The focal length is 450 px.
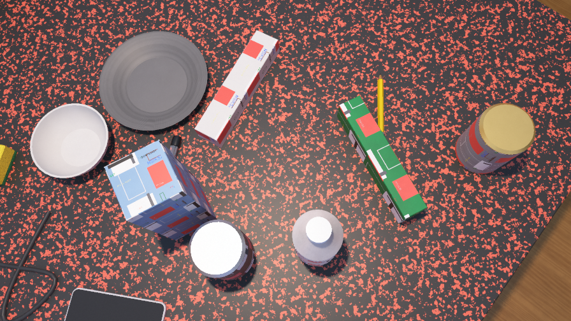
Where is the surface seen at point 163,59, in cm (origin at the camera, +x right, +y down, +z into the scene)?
(-21.1, -17.4, 76.9)

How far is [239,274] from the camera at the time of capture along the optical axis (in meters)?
0.623

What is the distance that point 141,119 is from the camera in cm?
73.0

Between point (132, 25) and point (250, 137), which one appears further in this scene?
point (132, 25)

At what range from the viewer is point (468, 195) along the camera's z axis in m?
0.683

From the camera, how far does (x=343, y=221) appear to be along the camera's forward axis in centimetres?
68.0

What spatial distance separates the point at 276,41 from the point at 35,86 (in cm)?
42.4

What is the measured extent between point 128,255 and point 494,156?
0.551m

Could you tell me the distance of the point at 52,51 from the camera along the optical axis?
0.788 metres

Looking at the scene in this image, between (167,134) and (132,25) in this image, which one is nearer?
(167,134)

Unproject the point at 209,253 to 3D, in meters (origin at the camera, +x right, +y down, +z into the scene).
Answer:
(-0.096, 0.119, 0.566)

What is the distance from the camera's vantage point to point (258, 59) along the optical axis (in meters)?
0.723

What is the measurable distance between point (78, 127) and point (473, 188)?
0.641 meters

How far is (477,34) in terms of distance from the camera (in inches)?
29.94

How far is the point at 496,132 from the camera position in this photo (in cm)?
59.5

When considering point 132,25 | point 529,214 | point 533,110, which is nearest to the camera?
point 529,214

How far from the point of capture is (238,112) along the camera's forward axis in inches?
28.19

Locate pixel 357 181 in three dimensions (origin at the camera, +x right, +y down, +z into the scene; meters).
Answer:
(0.112, 0.033, 0.696)

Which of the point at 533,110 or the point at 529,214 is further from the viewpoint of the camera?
the point at 533,110

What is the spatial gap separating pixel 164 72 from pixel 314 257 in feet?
1.378

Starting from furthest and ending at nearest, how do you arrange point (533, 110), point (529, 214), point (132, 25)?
point (132, 25), point (533, 110), point (529, 214)

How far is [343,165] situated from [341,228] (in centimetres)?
16.4

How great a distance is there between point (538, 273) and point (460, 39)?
31.77 inches
